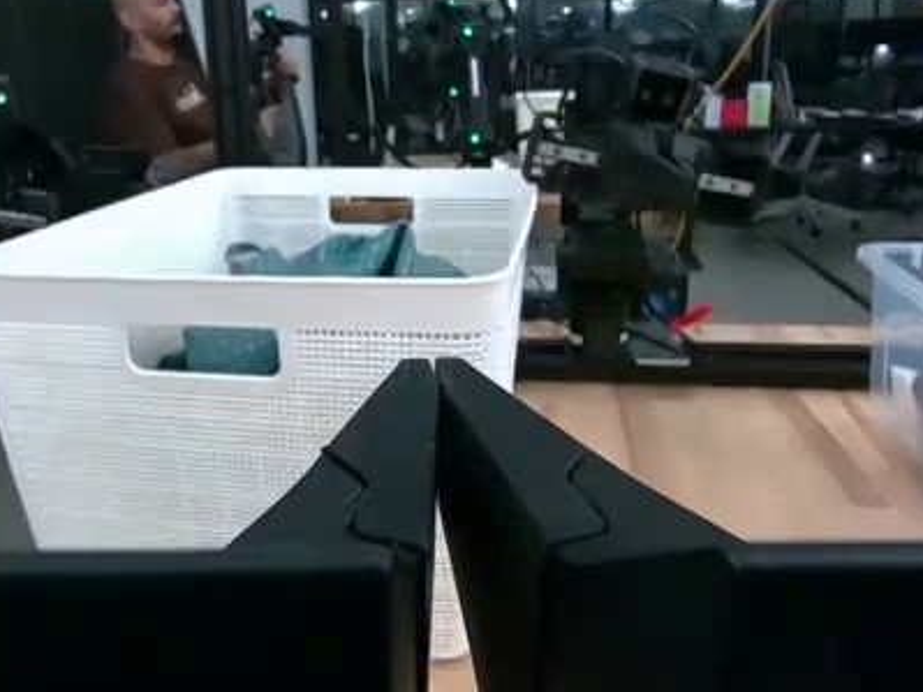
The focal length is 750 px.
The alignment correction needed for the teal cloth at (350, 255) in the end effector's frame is 0.026m left and 0.079m down.
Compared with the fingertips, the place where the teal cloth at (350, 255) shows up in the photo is higher.
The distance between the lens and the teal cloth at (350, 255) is 0.409m.
